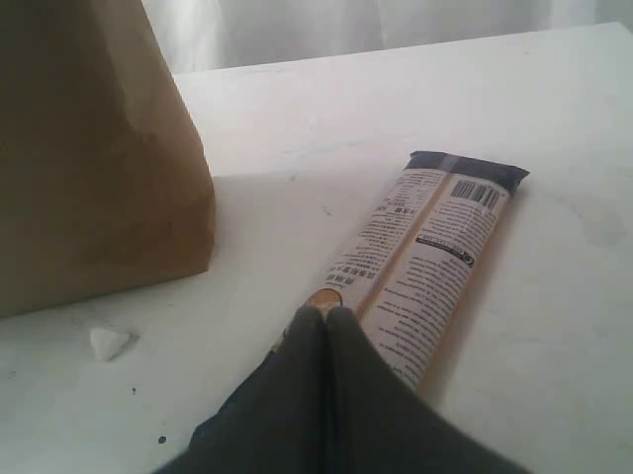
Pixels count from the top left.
Prompt: Out of the long dark noodle packet seen at (425, 256) and the surface at (582, 446), which is closer in? Format: JSON
Response: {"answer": "surface at (582, 446)"}

Prompt: Out of the surface at (123, 150) and the surface at (570, 207), which is closer in? Format: JSON
Response: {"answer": "surface at (123, 150)"}

Prompt: Out of the surface at (321, 181) and the surface at (104, 23), which is closer in? Format: JSON
Response: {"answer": "surface at (104, 23)"}

